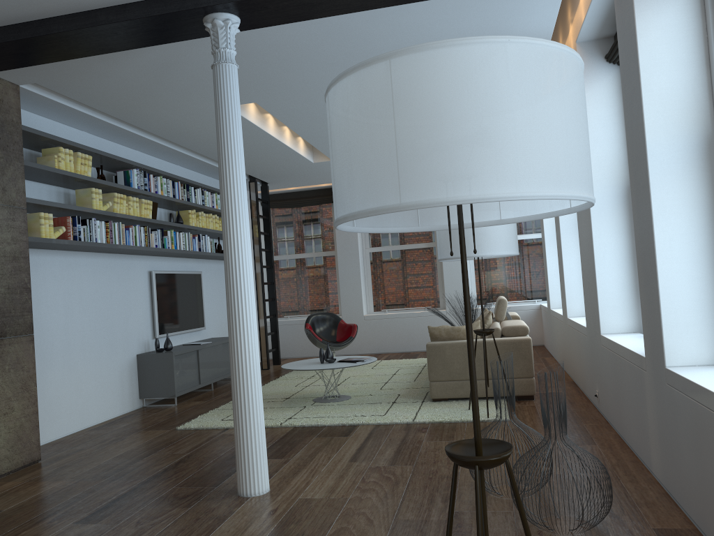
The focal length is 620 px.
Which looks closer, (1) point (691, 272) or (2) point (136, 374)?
(1) point (691, 272)

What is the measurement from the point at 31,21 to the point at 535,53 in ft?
11.9

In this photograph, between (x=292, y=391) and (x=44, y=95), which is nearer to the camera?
(x=44, y=95)

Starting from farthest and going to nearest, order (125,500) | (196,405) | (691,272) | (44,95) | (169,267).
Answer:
(169,267), (196,405), (44,95), (125,500), (691,272)

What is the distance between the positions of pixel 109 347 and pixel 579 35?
5361mm

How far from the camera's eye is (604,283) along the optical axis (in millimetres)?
4847

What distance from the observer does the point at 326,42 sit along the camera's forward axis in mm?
4546

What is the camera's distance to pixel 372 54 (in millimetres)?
4846

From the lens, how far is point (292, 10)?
3767 mm

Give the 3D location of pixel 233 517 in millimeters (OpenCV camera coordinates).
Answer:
(-664, 1344, 3335)

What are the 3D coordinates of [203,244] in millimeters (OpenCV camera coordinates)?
(-2023, -307, 8138)

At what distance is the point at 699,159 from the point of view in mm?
3075

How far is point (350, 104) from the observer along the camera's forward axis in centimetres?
151

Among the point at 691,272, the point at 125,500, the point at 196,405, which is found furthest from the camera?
the point at 196,405

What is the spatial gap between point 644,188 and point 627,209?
68.0 inches

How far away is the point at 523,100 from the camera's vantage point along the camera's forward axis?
1382mm

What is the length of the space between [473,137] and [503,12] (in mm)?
3329

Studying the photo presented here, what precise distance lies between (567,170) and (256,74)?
4.14m

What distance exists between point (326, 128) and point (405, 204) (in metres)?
5.80

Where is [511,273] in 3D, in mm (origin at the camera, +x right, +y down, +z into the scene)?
(2641, 89, 10573)

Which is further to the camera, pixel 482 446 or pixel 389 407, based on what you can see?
pixel 389 407

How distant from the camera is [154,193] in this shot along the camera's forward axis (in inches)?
272

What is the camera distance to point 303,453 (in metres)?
4.54
